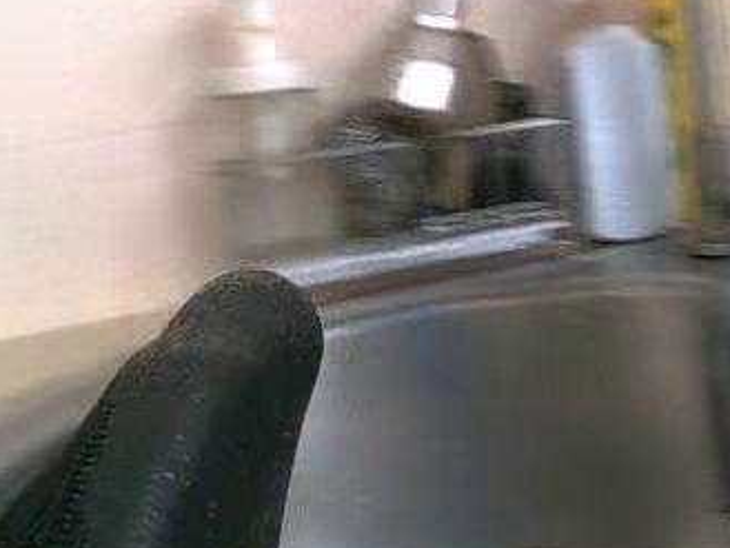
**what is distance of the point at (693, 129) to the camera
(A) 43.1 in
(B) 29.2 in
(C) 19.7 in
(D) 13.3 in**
C

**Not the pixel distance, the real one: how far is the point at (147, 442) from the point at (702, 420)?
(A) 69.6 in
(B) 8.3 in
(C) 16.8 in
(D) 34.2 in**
C

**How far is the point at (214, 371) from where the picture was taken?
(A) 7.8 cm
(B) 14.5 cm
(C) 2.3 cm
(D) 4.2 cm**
A

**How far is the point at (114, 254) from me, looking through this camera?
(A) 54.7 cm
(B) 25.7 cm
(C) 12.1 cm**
A

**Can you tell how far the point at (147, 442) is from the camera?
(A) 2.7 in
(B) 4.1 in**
A

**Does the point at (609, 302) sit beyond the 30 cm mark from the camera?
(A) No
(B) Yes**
B

